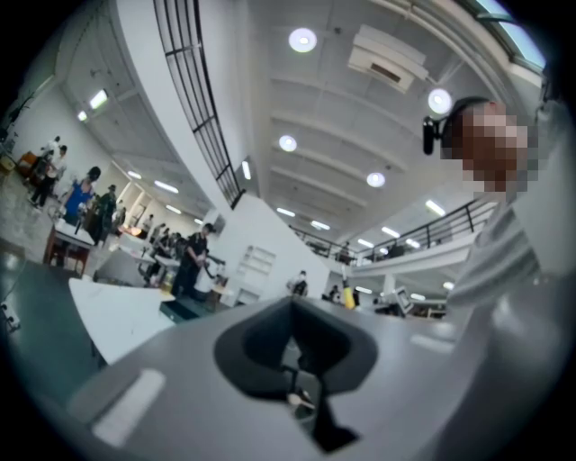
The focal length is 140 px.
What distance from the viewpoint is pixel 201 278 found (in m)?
2.631

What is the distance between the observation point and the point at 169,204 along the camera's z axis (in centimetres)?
560.8

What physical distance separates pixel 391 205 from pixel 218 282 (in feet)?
22.285

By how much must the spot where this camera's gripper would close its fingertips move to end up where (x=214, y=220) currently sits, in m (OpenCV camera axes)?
(-2.221, -0.361, 3.560)

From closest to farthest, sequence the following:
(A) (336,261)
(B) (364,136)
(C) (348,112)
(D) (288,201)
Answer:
(C) (348,112) → (B) (364,136) → (A) (336,261) → (D) (288,201)

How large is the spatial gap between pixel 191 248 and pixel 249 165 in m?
5.261

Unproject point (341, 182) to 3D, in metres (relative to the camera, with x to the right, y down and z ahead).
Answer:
(2.465, -2.329, 6.106)

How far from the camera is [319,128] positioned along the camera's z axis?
4.075 metres

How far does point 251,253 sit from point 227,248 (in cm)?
82.4

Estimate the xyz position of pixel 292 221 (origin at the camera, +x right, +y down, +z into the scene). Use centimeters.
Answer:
(19.3, -62.6, 972.7)

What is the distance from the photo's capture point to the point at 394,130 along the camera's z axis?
3193 mm

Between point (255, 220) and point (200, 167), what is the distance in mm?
2528

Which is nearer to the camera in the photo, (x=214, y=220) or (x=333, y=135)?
(x=214, y=220)

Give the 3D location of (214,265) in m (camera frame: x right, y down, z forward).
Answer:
(-1.764, 0.808, 2.882)

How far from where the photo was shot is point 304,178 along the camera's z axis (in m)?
6.616

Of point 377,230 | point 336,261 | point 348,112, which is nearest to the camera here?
point 348,112

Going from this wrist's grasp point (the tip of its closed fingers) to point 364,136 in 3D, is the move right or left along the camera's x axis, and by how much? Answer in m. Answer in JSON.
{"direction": "right", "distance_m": 2.630}

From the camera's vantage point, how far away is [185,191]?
3775 millimetres

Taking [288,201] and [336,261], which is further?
[288,201]

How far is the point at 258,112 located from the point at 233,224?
3.783 meters

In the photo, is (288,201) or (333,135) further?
(288,201)

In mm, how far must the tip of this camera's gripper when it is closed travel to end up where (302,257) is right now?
4420

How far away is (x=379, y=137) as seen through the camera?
367.2cm

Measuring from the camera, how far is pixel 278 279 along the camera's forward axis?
13.253 ft

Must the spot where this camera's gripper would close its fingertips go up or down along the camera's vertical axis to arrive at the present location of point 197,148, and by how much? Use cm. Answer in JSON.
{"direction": "up", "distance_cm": 166.0}

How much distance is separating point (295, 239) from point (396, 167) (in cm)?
486.4

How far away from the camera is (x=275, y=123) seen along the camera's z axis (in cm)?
456.4
